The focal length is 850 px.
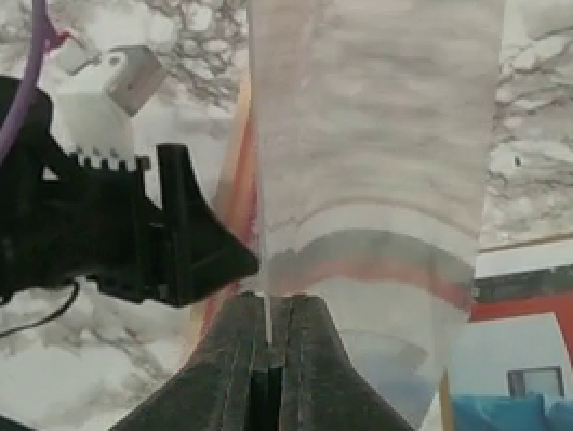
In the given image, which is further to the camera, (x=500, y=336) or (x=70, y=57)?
(x=70, y=57)

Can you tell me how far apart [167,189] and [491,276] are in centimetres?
20.4

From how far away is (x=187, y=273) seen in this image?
0.530 m

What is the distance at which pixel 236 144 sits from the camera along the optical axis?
0.644m

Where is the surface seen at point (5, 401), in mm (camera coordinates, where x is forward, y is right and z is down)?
(761, -248, 164)

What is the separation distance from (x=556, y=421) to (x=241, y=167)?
29.2 centimetres

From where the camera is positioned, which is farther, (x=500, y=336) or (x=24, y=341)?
(x=24, y=341)

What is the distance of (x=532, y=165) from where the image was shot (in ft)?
1.653

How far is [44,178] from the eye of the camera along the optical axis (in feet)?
1.509

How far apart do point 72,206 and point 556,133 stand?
285mm

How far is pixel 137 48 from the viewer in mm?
516

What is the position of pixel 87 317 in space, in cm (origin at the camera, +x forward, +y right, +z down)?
(71.5, -16.5, 8.4)

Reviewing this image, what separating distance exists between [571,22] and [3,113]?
328 mm

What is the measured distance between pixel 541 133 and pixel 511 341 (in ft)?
0.410

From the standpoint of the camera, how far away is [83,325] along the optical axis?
0.715 meters

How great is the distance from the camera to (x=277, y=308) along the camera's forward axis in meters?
0.134

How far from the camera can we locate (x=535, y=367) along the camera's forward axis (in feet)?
1.576

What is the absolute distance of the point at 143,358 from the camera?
0.669 metres

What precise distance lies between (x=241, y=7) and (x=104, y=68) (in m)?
0.185

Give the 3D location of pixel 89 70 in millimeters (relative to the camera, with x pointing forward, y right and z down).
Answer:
(514, -118, -87)
